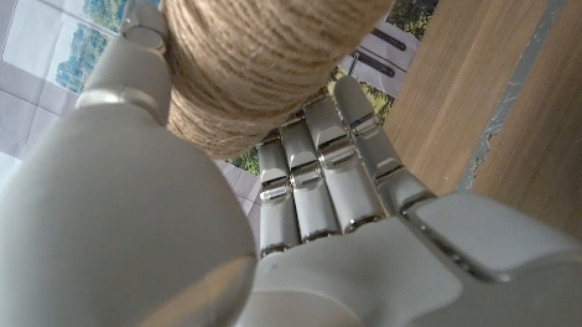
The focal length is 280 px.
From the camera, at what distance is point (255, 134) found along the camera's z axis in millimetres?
117

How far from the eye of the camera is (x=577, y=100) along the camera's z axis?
213mm

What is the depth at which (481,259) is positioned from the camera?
0.194ft

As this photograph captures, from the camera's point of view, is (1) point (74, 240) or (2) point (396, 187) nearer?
(1) point (74, 240)

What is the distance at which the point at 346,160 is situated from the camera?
11.7 centimetres

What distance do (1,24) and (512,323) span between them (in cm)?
72.1

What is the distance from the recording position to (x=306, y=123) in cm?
13.2

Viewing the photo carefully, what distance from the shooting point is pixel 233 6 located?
8.0cm

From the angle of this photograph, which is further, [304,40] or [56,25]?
[56,25]

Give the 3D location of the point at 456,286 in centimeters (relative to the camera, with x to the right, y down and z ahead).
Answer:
(3.2, 2.2, 5.6)

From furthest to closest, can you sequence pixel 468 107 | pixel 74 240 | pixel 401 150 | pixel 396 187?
1. pixel 401 150
2. pixel 468 107
3. pixel 396 187
4. pixel 74 240

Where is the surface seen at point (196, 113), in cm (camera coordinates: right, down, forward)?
(-3.6, -1.8, 10.3)

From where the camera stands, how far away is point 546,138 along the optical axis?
224 millimetres

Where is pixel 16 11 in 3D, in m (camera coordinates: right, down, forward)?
(-0.481, -0.244, 0.451)

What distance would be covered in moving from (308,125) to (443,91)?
328 millimetres

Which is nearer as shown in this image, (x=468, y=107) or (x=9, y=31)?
(x=468, y=107)

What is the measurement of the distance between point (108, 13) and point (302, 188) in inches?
21.32

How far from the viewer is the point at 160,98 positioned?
0.253 ft

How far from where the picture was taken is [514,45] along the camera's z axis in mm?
294

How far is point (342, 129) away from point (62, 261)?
106mm

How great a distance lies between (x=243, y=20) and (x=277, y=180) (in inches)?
2.66

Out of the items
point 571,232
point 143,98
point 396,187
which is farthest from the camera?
point 571,232

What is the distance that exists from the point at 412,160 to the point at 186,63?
0.363 meters
